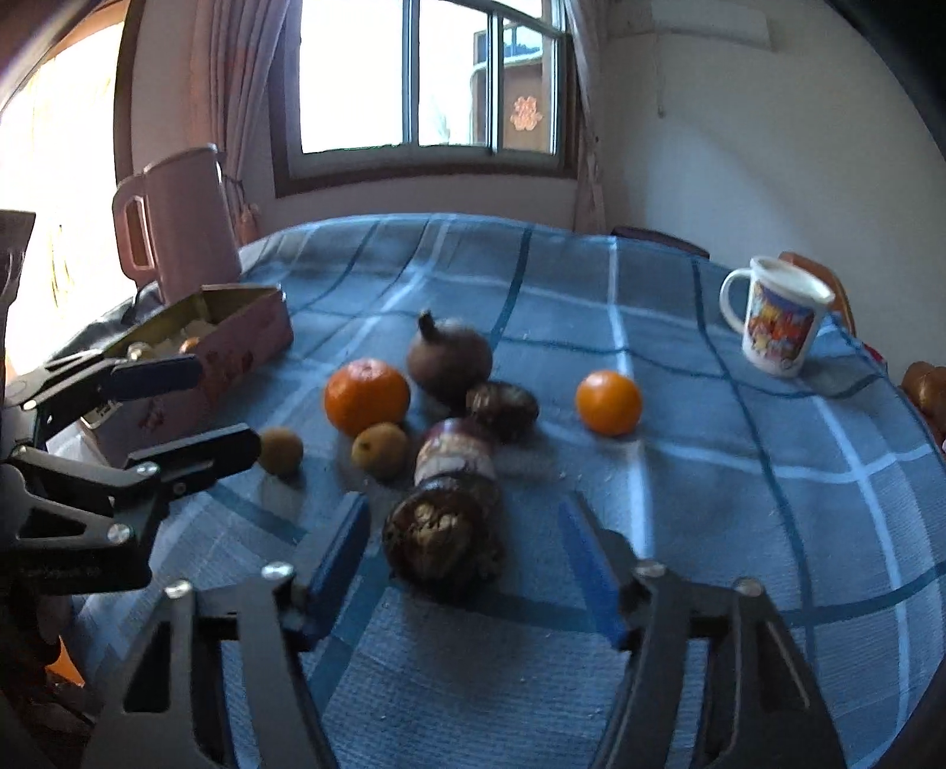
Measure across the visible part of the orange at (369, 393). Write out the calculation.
Physical size ≈ 4.6 cm
Edges: (324, 409), (406, 381)
Size in the image = √((406 − 324)² + (409 − 381)²) = 87 px
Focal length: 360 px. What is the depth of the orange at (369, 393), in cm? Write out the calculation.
Distance from the camera = focal length × physical size / size in the image = 360 × 4.6 / 87 = 19.0 cm
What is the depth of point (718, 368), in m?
0.26
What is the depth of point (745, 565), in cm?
11.8
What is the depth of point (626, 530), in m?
0.14
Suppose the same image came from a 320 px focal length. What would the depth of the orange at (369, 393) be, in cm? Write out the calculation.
Distance from the camera = focal length × physical size / size in the image = 320 × 4.6 / 87 = 16.9 cm
